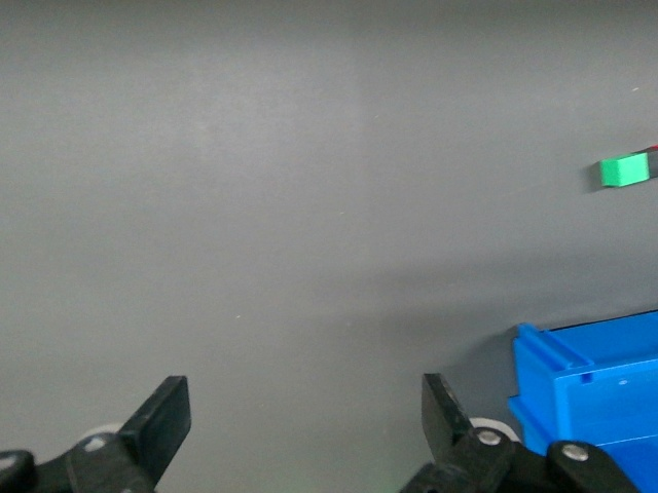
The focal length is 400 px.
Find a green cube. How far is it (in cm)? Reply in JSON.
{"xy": [624, 169], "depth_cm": 51.1}
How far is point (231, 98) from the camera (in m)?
0.522
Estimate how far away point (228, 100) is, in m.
0.522
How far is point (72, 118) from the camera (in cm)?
52.6
